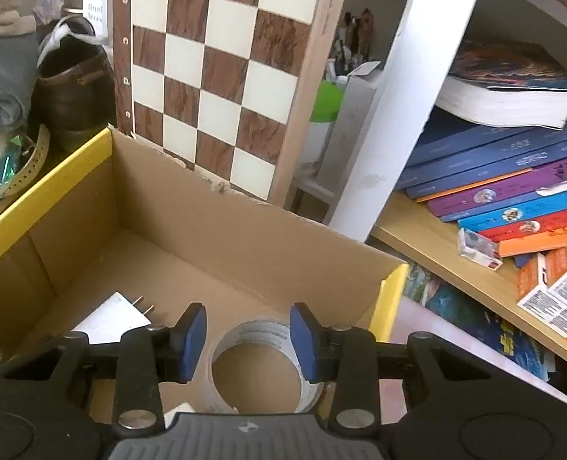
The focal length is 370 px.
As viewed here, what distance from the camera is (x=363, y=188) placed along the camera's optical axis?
318 millimetres

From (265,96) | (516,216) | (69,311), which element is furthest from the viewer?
(516,216)

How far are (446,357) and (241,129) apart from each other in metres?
0.180

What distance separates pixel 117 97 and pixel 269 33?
0.146 m

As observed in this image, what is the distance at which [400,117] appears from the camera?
262mm

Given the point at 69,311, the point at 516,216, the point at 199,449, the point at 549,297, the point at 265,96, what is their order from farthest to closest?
the point at 516,216 → the point at 549,297 → the point at 69,311 → the point at 265,96 → the point at 199,449

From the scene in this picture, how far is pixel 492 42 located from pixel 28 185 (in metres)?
0.564

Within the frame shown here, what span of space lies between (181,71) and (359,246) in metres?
0.158

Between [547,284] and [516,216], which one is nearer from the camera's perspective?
[547,284]

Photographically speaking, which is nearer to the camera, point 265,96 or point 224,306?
point 265,96

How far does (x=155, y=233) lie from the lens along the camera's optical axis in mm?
313

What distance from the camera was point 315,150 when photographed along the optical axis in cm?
40.6

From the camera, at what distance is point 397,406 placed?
0.931ft

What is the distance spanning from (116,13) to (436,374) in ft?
0.869

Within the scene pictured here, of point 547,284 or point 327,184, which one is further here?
point 327,184

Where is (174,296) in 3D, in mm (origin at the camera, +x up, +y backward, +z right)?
(-57, -301, -92)

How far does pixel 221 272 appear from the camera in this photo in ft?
1.000

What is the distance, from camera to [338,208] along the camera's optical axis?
34.5 cm

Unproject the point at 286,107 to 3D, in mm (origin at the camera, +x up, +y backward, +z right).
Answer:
(68, -198, 3)

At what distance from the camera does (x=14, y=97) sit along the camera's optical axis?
0.235 meters

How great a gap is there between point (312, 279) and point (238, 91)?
5.46 inches

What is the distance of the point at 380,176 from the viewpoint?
0.994 feet

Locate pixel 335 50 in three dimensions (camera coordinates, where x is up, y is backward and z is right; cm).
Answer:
(23.6, -44.7, 7.4)
